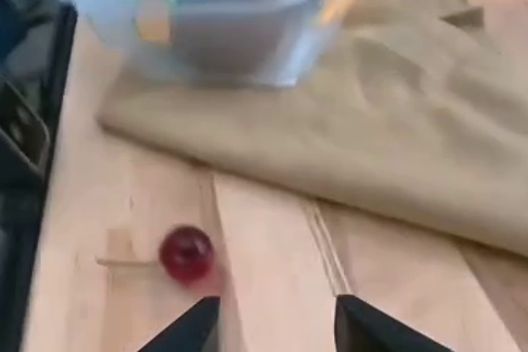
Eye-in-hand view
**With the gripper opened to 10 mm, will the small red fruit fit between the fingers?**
nope

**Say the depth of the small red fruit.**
about 185 mm

